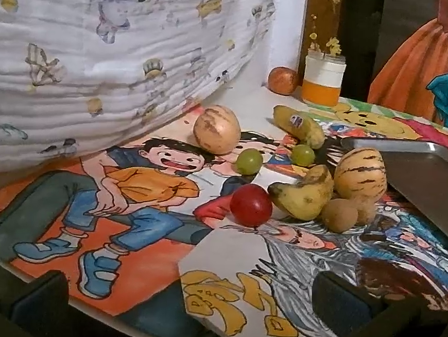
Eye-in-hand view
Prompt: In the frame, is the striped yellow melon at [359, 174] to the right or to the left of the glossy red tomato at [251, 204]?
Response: Right.

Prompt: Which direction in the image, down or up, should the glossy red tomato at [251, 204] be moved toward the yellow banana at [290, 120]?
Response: Up.

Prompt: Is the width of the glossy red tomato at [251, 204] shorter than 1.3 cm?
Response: No.

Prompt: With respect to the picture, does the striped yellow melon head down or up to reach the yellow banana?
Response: Up.

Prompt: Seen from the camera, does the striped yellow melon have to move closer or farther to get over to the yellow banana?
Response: Farther.

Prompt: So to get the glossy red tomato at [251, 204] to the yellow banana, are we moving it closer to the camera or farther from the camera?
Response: Farther.

